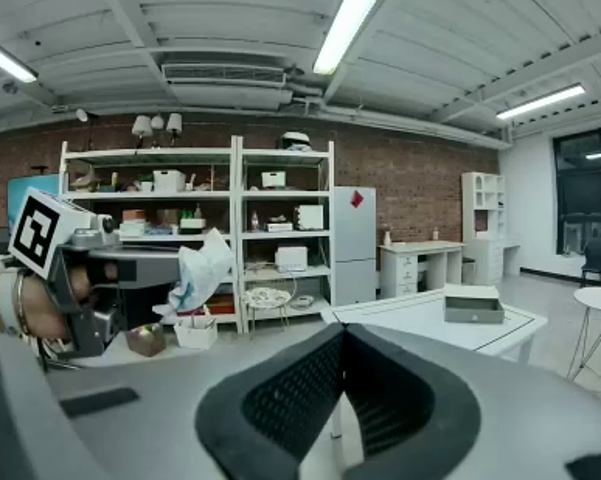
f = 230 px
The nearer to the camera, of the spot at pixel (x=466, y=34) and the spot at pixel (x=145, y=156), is the spot at pixel (x=466, y=34).
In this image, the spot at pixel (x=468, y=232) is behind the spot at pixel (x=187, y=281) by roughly 319 centimeters.
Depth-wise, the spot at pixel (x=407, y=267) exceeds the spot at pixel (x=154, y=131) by 54 centimeters.
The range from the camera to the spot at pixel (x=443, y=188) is 345 centimeters.
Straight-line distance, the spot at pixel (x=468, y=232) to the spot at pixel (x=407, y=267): 167 centimeters.
